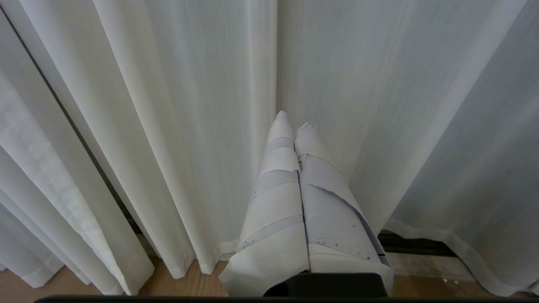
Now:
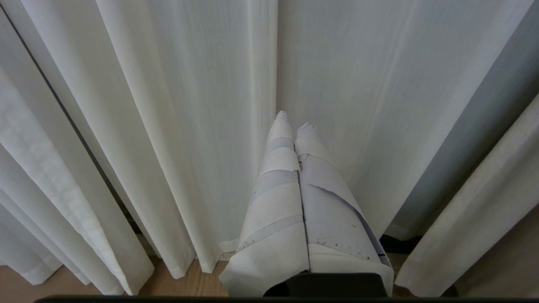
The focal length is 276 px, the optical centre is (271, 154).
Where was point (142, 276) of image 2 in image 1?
[141, 276]
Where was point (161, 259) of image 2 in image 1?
[160, 259]
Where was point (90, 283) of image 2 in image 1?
[90, 283]
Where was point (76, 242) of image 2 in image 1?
[76, 243]
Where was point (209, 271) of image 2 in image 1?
[209, 272]
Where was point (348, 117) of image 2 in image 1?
[346, 116]
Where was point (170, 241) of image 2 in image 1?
[170, 241]
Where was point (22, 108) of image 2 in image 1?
[21, 108]
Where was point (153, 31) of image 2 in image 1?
[151, 31]
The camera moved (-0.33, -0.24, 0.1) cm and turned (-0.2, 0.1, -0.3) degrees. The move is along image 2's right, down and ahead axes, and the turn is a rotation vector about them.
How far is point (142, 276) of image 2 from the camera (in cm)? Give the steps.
Match in image 1: (141, 276)
Lens distortion: small
Corrected for the turn = (141, 276) rotated by (0.2, -0.1, 0.3) degrees = (140, 274)
Parallax in x = 140 - 142 = -2 px, too small to triangulate
Depth by eye ≈ 89.5 cm
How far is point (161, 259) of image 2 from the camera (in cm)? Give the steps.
Match in image 1: (160, 259)
Lens distortion: small
Corrected for the turn = (160, 259) rotated by (0.2, -0.1, 0.3) degrees = (159, 257)
Parallax in x = 159 - 161 = -2 px, too small to triangulate
Depth by eye ≈ 98.2 cm
